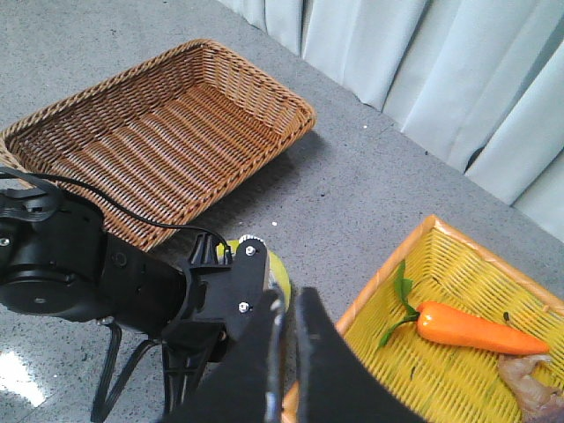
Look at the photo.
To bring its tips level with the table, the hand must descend 35.0 centimeters.
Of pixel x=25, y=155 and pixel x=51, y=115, pixel x=25, y=155 is lower.
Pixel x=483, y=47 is 19.2 centimeters above the table.
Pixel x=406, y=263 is 5.5 centimeters above the table.
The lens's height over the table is 46.2 centimeters.
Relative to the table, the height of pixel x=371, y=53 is 8.9 centimeters.
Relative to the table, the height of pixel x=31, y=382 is 0.0 centimeters.
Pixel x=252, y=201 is 0.0 centimeters above the table.
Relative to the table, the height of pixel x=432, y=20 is 16.3 centimeters.
